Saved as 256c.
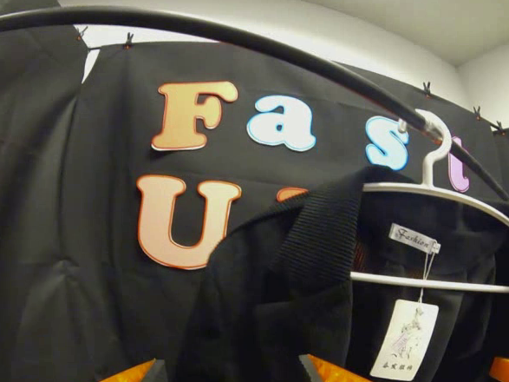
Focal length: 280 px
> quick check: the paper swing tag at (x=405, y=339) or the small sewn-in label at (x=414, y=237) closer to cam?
Closer: the paper swing tag
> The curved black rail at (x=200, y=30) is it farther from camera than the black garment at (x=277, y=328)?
no
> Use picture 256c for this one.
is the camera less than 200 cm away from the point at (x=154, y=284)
yes
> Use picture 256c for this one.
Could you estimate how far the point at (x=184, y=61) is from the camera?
It's roughly 98.8 cm from the lens.
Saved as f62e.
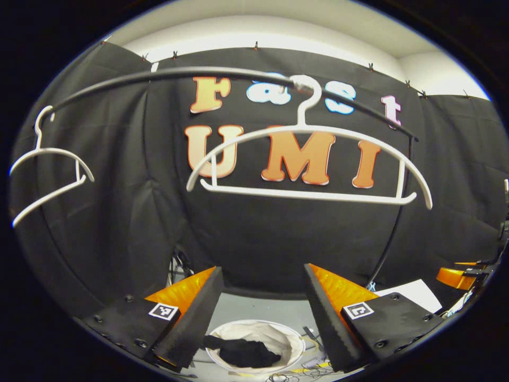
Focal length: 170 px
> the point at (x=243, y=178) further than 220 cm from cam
no
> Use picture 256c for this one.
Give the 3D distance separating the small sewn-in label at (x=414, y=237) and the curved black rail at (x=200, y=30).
Roughly 26.1 cm in a straight line.
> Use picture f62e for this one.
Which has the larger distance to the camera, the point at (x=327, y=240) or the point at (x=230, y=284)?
The more distant is the point at (x=230, y=284).
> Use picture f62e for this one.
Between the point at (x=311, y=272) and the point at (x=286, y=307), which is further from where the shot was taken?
The point at (x=286, y=307) is further.
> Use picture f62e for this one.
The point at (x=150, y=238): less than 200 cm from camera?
yes
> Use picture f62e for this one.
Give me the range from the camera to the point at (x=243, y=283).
It's about 113.7 cm away.
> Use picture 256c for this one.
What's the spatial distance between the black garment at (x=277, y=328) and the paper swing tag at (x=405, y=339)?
Just about 12.4 cm.
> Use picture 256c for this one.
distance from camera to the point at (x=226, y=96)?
95.7 cm.
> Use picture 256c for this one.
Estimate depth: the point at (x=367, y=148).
94.6 cm, roughly.
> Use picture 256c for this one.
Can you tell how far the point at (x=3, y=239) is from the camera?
That's 49.7 cm.
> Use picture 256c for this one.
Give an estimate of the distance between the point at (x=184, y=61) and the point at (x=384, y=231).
I'd say 106.1 cm.
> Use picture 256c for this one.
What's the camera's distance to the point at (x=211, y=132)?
The camera is 92.0 cm from the point at (x=211, y=132).
